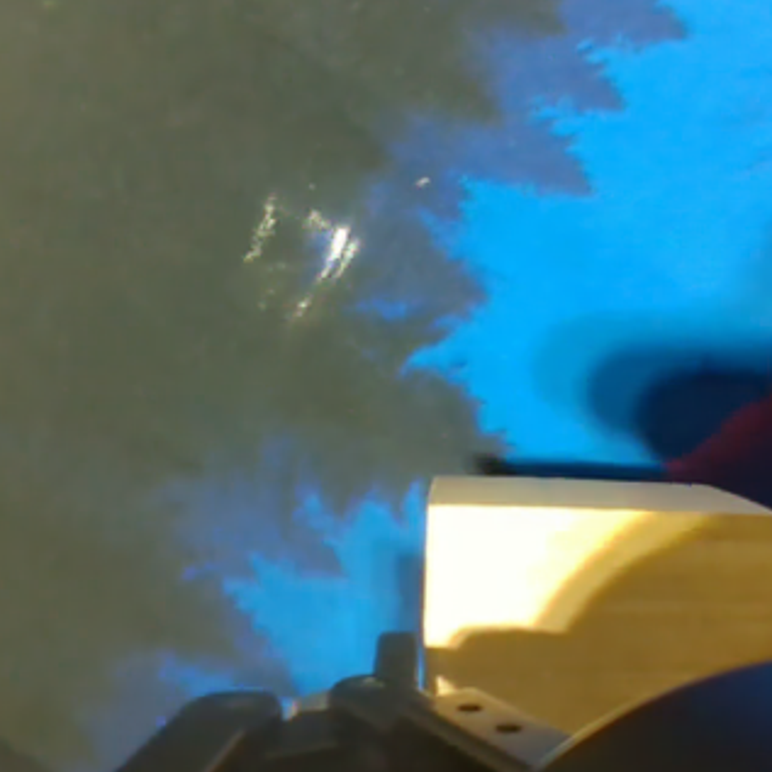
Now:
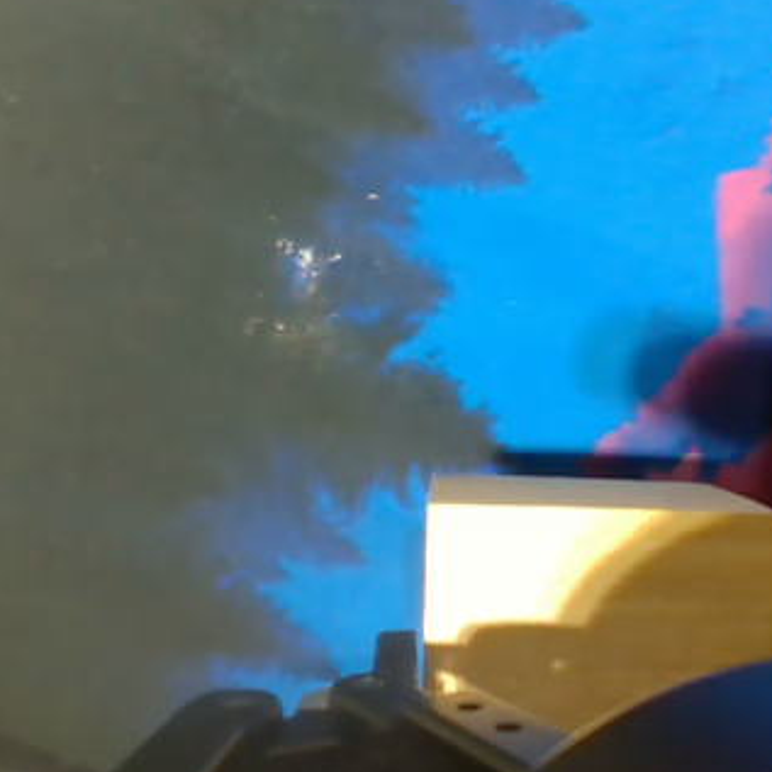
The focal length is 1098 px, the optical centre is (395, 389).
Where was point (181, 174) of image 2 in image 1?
[217, 120]
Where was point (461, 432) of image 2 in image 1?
[473, 453]
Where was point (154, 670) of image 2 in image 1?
[96, 654]
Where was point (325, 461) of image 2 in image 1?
[321, 459]
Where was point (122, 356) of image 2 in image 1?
[119, 309]
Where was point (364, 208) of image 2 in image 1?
[411, 192]
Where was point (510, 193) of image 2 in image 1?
[571, 204]
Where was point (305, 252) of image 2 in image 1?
[339, 229]
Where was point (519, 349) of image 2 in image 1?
[552, 374]
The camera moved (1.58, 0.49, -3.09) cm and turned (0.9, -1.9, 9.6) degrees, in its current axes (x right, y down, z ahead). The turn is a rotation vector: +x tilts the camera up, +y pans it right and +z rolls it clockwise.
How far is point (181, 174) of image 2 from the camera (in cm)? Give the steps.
In image 1: (217, 120)
Lens distortion: small
Corrected for the turn = (217, 120) rotated by (-0.9, 1.9, -9.6) degrees = (214, 170)
Parallax in x = 214 - 181 = 33 px
Pixels from centre = 214 - 395 = -181 px
Depth = (focal length * move right - pixels from centre * move ahead) / parallax = (1098 * 1.58 - (-181) * (-3.09)) / 33 = (1734.84 - 559.29) / 33 = 1175.55 / 33 = 35.6 cm
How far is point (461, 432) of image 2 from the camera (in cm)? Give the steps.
In image 1: (473, 453)
Lens distortion: small
Corrected for the turn = (473, 453) rotated by (-0.9, 1.9, -9.6) degrees = (521, 453)
Parallax in x = 521 - 461 = 60 px
Pixels from centre = 521 - 395 = 126 px
Depth = (focal length * move right - pixels from centre * move ahead) / parallax = (1098 * 1.58 - 126 * (-3.09)) / 60 = (1734.84 - (-389.34)) / 60 = 2124.18 / 60 = 35.4 cm
